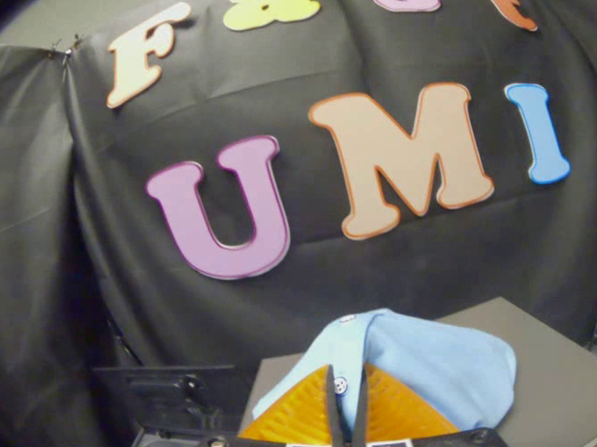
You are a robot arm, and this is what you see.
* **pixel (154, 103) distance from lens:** 0.50 m
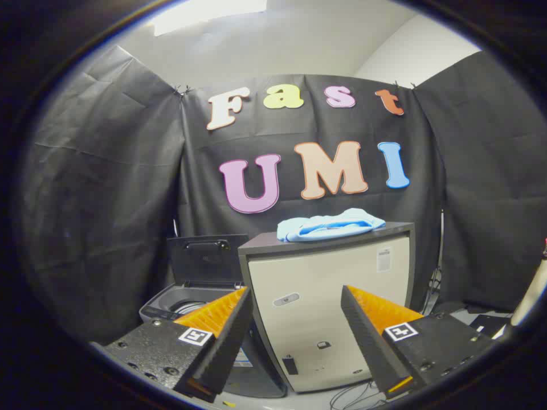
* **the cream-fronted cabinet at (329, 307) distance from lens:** 0.31 m
